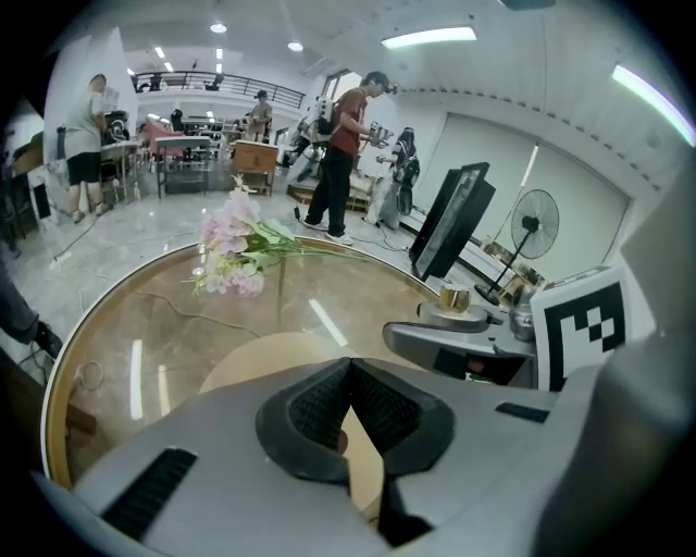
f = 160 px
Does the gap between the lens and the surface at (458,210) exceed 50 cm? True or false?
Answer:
True
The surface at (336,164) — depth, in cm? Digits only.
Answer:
116.7
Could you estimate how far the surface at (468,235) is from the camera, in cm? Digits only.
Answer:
131.2
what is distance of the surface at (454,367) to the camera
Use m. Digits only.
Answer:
0.103
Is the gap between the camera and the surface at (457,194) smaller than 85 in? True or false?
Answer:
True
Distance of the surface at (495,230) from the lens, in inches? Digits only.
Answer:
84.2
